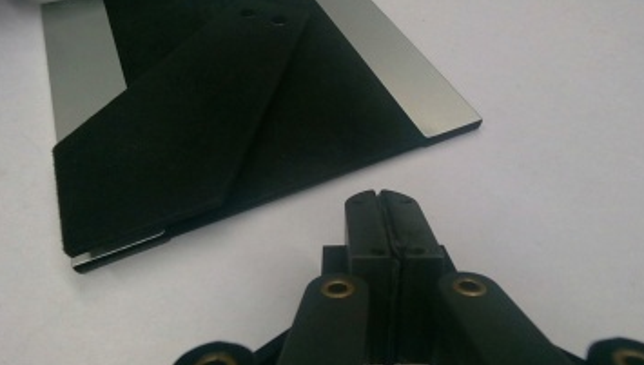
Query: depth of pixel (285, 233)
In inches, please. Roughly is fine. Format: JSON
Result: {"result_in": 5}
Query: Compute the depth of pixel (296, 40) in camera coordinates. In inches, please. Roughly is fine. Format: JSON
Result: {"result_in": 7}
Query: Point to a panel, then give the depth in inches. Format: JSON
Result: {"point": [222, 115], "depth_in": 6}
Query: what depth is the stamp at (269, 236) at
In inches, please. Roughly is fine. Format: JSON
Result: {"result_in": null}
